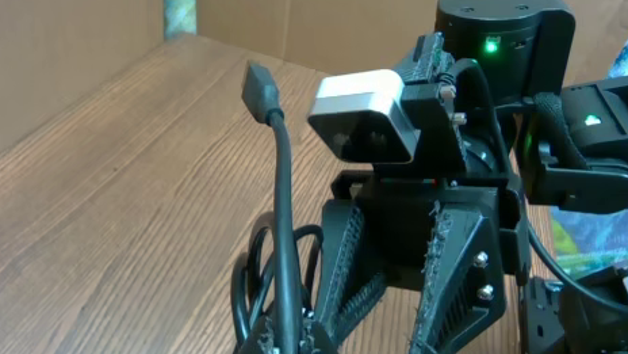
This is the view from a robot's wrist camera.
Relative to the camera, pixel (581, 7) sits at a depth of 76 centimeters.
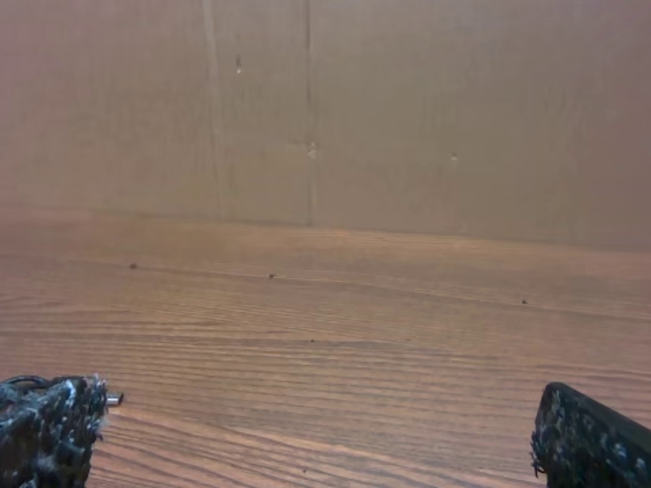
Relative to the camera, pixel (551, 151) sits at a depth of 55 centimeters.
